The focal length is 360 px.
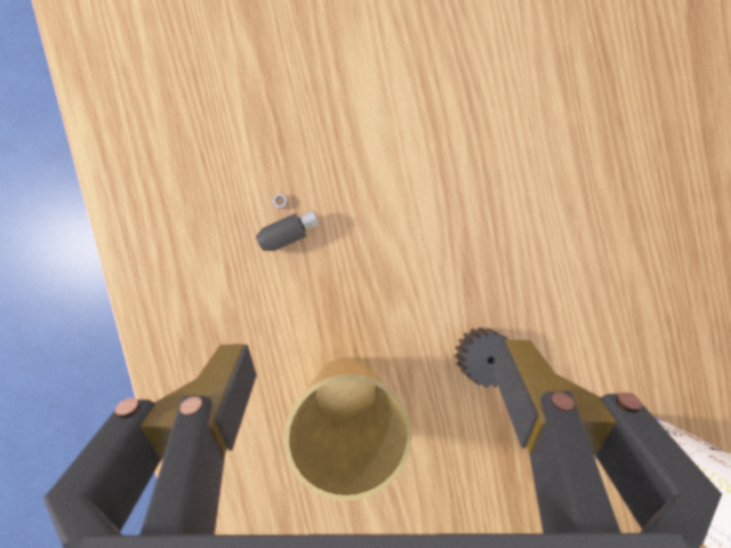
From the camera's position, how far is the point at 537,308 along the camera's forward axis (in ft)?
0.953

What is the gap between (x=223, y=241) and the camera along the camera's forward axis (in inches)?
10.62

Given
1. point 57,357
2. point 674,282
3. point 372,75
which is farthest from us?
point 57,357

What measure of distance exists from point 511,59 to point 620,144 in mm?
113

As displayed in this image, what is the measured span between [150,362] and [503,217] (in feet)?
0.970

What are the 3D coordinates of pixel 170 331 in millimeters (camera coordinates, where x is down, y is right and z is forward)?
(44, -147, 269)

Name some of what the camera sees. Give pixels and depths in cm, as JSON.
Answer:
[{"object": "gear", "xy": [479, 355], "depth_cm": 26.6}, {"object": "plug", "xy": [287, 231], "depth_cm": 25.4}, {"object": "nut", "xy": [276, 198], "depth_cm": 26.9}, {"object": "cup", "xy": [347, 433], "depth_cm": 26.3}]

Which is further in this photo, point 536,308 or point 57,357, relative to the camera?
point 57,357

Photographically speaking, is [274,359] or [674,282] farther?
[674,282]

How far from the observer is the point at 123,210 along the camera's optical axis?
26.4 centimetres

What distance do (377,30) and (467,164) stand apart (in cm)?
12.4

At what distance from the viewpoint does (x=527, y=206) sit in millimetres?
287

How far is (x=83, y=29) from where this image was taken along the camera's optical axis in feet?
0.843

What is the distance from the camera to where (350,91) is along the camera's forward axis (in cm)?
27.3

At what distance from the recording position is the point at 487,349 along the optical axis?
0.875 ft

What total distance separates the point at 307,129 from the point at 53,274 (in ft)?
3.639

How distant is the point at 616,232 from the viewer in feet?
0.962

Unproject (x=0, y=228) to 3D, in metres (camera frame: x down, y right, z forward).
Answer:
(-0.125, -1.007, 0.983)
